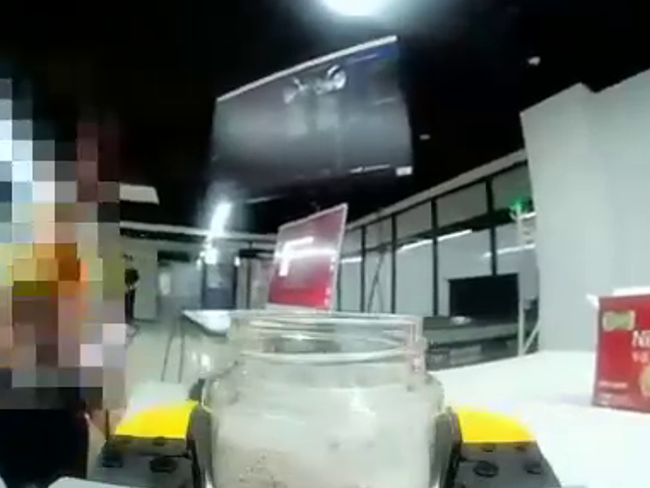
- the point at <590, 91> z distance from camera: 7.1 feet.
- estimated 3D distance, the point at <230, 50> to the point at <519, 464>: 9.3 feet.
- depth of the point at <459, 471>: 0.2 feet.
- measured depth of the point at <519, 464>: 0.2 feet.
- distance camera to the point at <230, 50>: 7.7 feet.
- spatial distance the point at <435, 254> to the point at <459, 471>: 15.6 feet.
